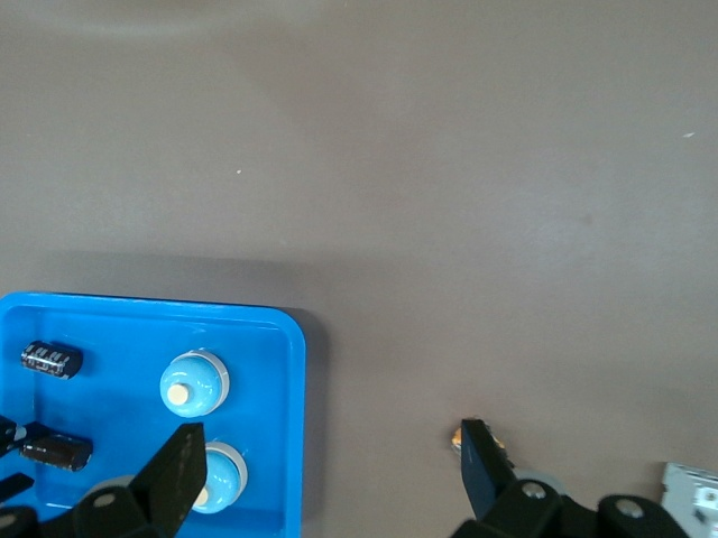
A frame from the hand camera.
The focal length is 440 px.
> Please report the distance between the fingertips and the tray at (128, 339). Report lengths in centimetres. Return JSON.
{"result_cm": 37}
